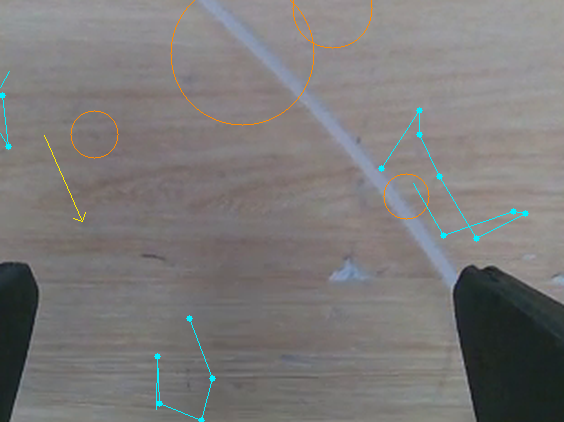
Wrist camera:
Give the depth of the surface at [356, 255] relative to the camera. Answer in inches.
Approximately 8.7 inches.
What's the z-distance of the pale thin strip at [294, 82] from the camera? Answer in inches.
Approximately 9.5 inches.
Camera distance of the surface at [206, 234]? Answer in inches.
Approximately 8.8 inches.
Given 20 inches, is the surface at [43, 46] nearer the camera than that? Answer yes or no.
Yes.
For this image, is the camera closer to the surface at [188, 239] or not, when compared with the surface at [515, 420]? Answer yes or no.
No.
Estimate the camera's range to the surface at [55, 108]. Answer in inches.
Approximately 9.3 inches.
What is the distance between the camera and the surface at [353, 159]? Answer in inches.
Approximately 9.2 inches.
